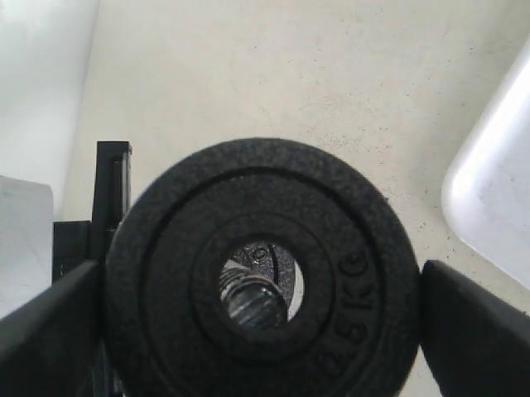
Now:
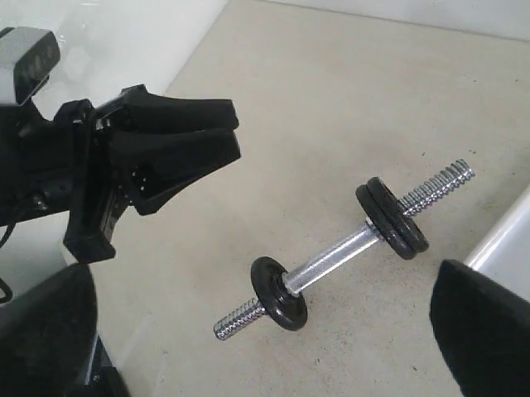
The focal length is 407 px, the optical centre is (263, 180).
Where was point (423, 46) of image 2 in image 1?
out of view
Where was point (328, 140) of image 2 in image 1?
[254, 12]
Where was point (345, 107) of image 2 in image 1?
out of view
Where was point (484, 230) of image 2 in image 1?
[485, 97]
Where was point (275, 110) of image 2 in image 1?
out of view
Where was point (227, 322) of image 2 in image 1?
hidden
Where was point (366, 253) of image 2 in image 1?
hidden
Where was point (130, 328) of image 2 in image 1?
hidden
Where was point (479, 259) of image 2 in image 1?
[479, 154]
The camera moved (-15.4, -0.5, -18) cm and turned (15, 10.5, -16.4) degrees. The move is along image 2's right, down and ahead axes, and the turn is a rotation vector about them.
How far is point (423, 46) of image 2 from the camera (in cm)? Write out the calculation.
Match in image 1: out of view, so can't triangulate
Depth: about 59.5 cm
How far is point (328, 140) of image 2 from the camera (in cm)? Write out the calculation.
Match in image 1: (254, 12)
Lens distortion: small
Without the rotation = (254, 12) rotated by (-15, -10.5, 16.4) degrees = (213, 118)
Parallax in x = 213 - 328 = -115 px
Pixels from centre = 213 - 263 = -50 px
Depth = (focal length * move right - pixels from centre * move ahead) / parallax = (407 * (-15.4) - (-50) * (-18)) / (-115) = (-6267.8 - 900) / (-115) = -7167.8 / (-115) = 62.3 cm
